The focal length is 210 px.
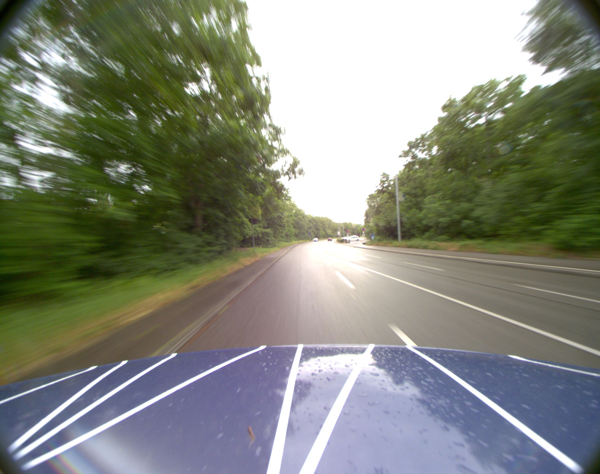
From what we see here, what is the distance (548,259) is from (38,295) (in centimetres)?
1803

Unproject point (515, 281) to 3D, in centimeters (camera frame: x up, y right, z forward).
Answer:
(-143, 719, 708)

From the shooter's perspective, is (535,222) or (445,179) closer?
(535,222)

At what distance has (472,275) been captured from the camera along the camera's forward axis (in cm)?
831

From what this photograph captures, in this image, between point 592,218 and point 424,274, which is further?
point 592,218

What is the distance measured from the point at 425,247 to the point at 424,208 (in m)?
7.74

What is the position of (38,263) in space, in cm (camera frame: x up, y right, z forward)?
(-45, -490, 393)

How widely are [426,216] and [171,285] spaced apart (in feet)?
72.5

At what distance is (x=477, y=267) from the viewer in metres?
10.4

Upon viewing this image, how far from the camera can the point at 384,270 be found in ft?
32.5

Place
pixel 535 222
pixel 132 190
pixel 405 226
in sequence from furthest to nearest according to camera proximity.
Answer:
pixel 405 226
pixel 535 222
pixel 132 190

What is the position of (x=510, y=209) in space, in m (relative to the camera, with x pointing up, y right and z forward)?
(1.95, 13.65, 13.72)

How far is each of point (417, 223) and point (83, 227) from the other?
83.5 ft

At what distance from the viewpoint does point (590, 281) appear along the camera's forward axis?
685 cm

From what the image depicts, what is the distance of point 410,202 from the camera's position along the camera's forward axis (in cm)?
2725

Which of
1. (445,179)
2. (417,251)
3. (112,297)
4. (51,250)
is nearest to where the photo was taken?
(51,250)

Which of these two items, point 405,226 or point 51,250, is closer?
point 51,250

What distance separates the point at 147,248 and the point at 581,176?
19063 millimetres

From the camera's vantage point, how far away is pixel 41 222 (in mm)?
4236

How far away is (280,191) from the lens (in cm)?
1473

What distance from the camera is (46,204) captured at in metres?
4.03

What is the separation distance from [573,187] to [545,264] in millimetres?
5446

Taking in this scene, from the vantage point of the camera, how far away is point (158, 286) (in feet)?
19.4
